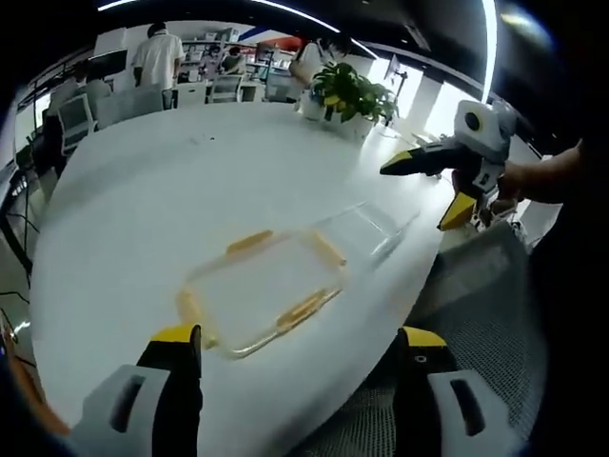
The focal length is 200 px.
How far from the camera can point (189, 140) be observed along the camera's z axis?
17.74 inches

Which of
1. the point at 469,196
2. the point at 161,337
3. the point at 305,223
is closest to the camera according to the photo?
the point at 161,337

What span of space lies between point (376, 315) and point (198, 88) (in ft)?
11.706

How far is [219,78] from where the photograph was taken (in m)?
2.273

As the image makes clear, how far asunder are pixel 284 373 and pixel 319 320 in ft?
0.233

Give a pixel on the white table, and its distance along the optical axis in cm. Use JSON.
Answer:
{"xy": [143, 190], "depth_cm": 27.5}

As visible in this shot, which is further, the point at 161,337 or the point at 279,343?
the point at 279,343

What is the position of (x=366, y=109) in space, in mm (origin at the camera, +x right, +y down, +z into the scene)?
(267, -516, 679)

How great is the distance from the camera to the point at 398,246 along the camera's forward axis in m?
0.333

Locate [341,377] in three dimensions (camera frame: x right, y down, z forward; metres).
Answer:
(0.039, 0.141, 0.162)

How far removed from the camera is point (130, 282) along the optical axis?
0.553 ft

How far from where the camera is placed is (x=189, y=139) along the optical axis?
0.457 meters

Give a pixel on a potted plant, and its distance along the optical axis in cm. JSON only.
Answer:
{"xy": [352, 90], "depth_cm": 63.6}

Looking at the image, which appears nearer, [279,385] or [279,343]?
[279,385]

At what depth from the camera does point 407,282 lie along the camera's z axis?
0.275 metres

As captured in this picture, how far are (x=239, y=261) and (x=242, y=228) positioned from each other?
58 millimetres

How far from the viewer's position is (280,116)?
0.812 m

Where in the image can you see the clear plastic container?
(262, 286)

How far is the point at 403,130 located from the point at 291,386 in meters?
4.993

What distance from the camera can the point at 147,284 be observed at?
0.176 meters
